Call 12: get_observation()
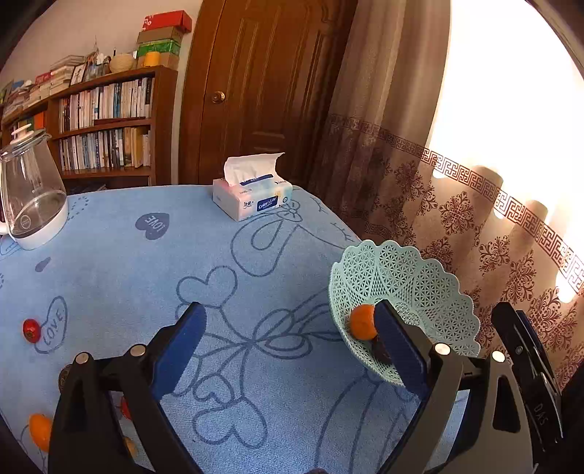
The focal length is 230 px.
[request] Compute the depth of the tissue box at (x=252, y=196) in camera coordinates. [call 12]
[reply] 14.6 inches, roughly.
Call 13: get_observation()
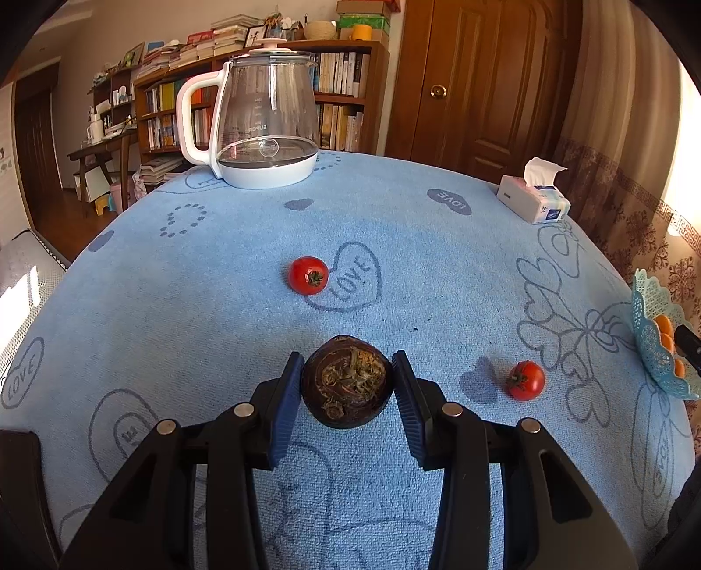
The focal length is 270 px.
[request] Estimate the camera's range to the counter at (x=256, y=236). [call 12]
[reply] That's 13.8 inches.
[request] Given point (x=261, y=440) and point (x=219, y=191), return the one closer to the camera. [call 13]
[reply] The closer one is point (x=261, y=440).
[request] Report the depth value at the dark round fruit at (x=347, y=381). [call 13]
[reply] Around 4.1 inches.
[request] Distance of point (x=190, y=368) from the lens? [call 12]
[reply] Somewhere near 6.7 inches.
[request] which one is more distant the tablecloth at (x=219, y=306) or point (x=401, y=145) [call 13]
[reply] The more distant is point (x=401, y=145).
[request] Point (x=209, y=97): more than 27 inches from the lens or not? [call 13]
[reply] Yes
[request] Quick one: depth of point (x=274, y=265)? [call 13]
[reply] Maybe 8.5 inches.
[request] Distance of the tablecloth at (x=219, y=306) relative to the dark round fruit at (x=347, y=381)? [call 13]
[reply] The distance is about 4.7 inches.
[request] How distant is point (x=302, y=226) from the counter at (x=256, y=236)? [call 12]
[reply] Around 3.6 inches, point to point.
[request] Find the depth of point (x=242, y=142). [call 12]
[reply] 45.7 inches from the camera.
